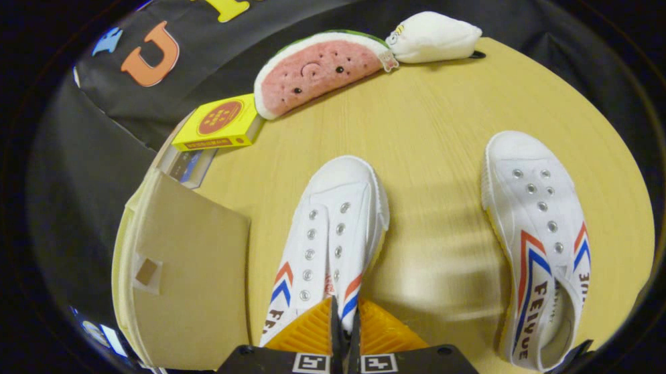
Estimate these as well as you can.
What is the distance between the camera and the storage box seen at (185, 271)? Round it. Don't use digits. eighteen centimetres
Tell me which of the wooden table seen at (432, 124) and the spot at (441, 184) is more distant from the lens. the wooden table seen at (432, 124)
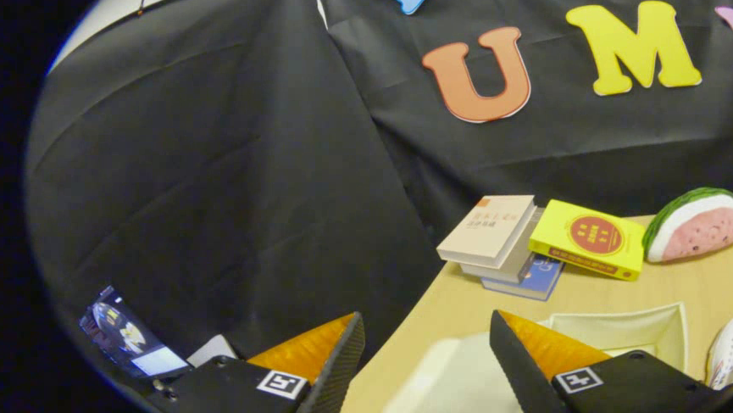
What is the distance between the camera and the yellow book seen at (592, 239)? Round it. Don't use digits. forty-two centimetres
Tell me which of the spot at (558, 86) and the spot at (514, 103) is more distant from the lens. the spot at (514, 103)
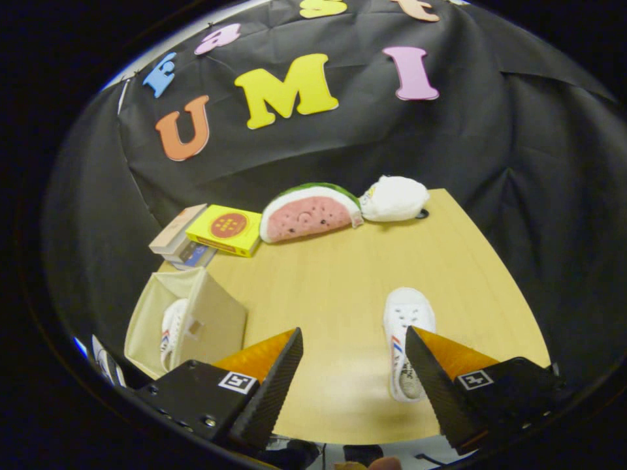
What is the distance between the camera and the desk seen at (339, 274)? Round it. Don't use digits. forty-seven centimetres
Tell me which of the open box seen at (215, 313) and the spot at (402, 172) is more distant from the lens. the spot at (402, 172)
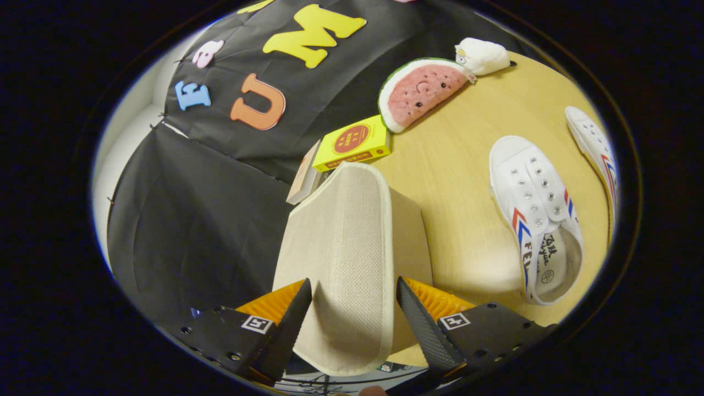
What is the distance between the camera and the watermelon-slice plush toy seen at (421, 91)? Round it. Don't use digits. thirty-two centimetres
Tell me which of the beige woven-fabric storage box seen at (352, 258) and the light wooden table seen at (456, 181) is more distant from the lens. the light wooden table
